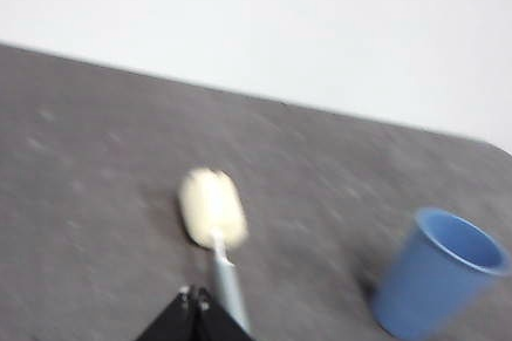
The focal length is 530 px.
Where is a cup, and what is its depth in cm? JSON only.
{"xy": [438, 273], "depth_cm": 44.2}
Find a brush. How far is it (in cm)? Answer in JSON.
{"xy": [217, 225], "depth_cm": 48.3}
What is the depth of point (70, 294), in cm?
40.4
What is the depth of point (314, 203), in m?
0.654
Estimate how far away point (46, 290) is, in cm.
40.0
